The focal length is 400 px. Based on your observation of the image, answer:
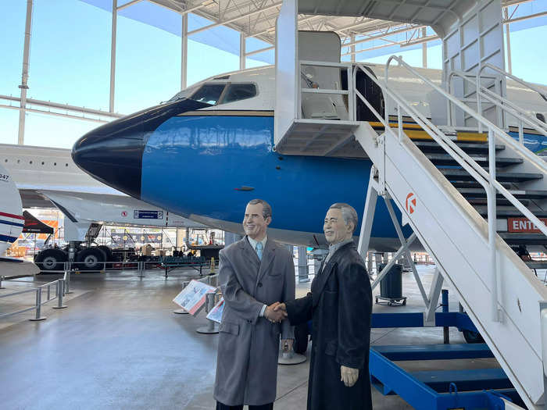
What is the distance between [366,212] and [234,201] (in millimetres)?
2295

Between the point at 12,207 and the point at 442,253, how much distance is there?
1030 centimetres

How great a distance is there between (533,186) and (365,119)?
295cm

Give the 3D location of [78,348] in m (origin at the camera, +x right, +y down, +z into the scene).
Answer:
(-2.76, 2.04, 5.64)

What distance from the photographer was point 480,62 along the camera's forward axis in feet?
19.9

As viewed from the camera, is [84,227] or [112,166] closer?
[112,166]

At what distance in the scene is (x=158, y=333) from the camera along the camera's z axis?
21.9 ft

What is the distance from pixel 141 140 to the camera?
239 inches

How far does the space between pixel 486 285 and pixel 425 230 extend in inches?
35.8

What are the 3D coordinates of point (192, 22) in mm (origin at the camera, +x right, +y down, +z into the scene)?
(-5925, -13396, 29141)

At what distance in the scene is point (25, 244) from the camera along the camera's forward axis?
38.8 m

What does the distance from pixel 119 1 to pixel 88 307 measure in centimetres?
2549

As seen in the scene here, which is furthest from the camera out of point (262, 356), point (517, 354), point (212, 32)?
point (212, 32)

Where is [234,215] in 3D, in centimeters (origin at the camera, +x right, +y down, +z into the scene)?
(-62, 17, 628)

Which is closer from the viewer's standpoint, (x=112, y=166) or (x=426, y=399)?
(x=426, y=399)

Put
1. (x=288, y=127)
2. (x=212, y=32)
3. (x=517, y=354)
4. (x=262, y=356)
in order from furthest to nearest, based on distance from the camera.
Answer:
(x=212, y=32) → (x=288, y=127) → (x=262, y=356) → (x=517, y=354)

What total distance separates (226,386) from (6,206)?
9569 mm

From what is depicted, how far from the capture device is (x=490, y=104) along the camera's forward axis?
595 centimetres

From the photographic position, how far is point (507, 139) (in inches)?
90.8

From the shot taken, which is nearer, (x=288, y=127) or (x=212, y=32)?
(x=288, y=127)

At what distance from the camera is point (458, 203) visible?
2.71 m

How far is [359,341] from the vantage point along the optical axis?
7.51 ft

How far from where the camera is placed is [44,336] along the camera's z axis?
6.35m
